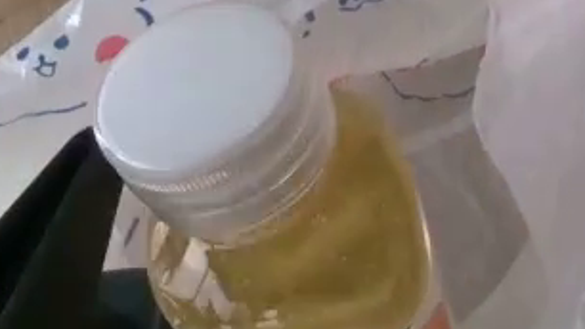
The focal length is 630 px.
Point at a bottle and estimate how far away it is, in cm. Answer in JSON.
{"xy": [257, 157], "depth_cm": 10.3}
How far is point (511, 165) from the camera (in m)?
0.254
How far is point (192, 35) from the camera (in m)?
0.112
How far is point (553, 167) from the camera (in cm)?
23.2
